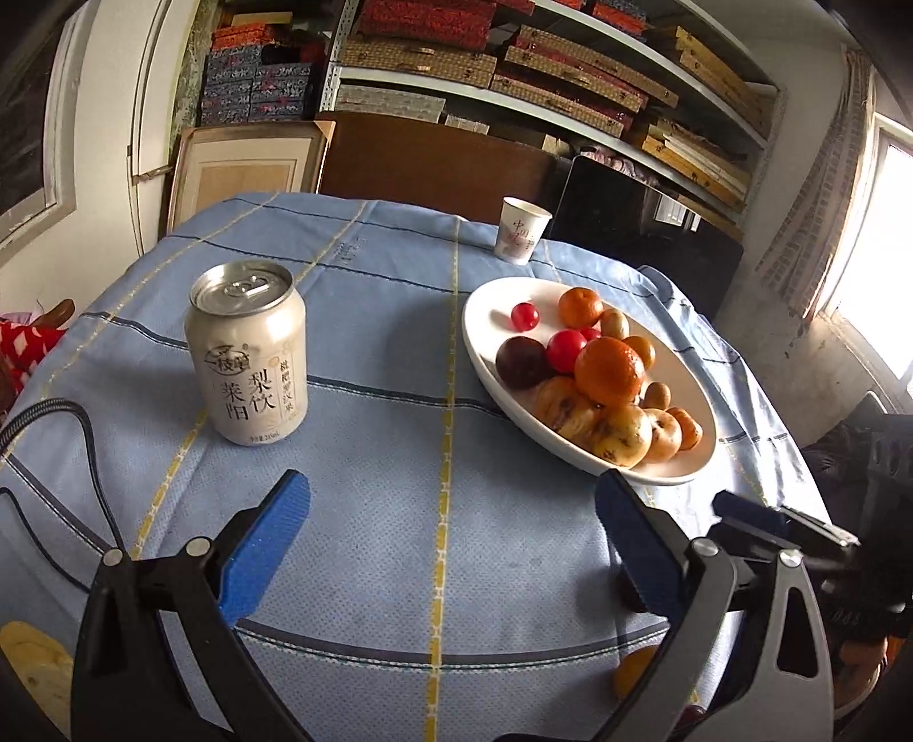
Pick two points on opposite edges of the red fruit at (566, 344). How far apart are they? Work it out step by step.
Real size ≈ 3.1 cm
Endpoints: (555, 369), (574, 329)
Apparent size = √((574 − 555)² + (369 − 329)²) = 44 px
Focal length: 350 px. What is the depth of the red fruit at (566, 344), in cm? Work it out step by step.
Distance from the camera = focal length × real size / apparent size = 350 × 3.1 / 44 = 24.7 cm
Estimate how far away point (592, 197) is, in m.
1.088
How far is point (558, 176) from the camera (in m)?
1.107
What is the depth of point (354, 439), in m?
0.204
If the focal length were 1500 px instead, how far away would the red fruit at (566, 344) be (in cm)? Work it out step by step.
Distance from the camera = focal length × real size / apparent size = 1500 × 3.1 / 44 = 105.7 cm
